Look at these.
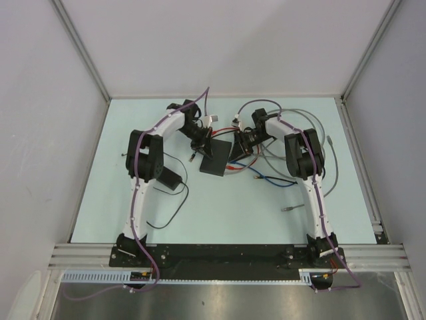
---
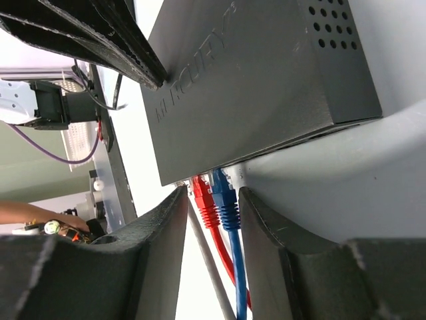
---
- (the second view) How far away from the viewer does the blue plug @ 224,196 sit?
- 15.0 cm
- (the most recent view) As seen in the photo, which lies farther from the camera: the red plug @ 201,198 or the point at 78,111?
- the point at 78,111
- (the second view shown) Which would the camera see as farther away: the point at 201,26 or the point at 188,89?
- the point at 188,89
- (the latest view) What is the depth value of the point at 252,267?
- 9.8 cm
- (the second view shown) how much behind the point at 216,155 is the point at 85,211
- 100.7 cm
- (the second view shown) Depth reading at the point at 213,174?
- 15.0 cm
